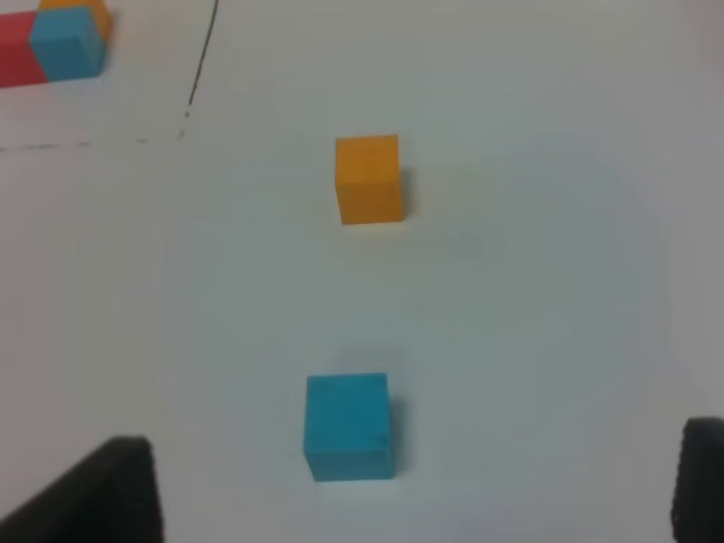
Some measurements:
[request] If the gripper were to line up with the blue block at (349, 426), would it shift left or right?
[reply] left
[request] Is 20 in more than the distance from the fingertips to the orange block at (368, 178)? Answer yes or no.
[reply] yes
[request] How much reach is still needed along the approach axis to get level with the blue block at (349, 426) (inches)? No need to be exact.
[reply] 7
